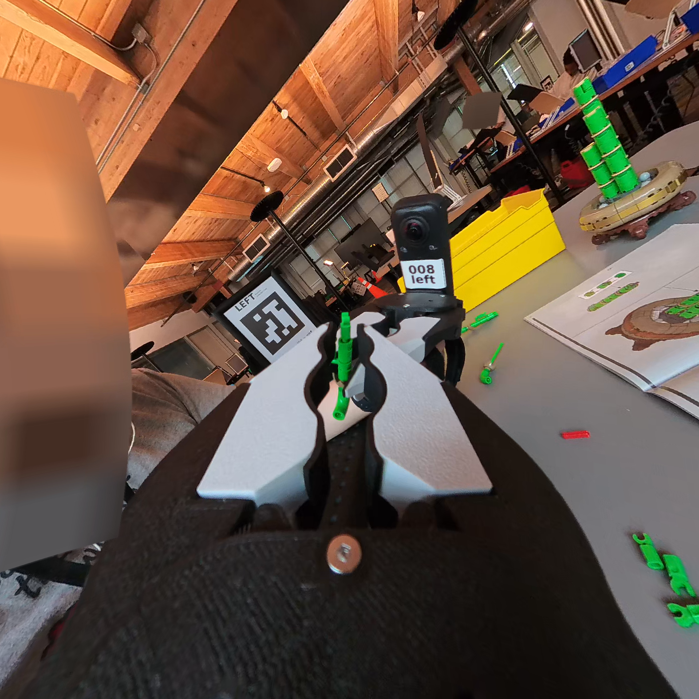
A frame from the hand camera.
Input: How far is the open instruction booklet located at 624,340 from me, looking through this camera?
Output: 24.5 cm
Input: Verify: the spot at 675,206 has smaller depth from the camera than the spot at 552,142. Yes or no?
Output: yes
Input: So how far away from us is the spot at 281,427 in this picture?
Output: 7.9 cm
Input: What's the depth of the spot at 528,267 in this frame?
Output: 48.9 cm
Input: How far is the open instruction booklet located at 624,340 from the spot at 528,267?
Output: 28.5 cm
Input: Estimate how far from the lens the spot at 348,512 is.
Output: 28.1 cm
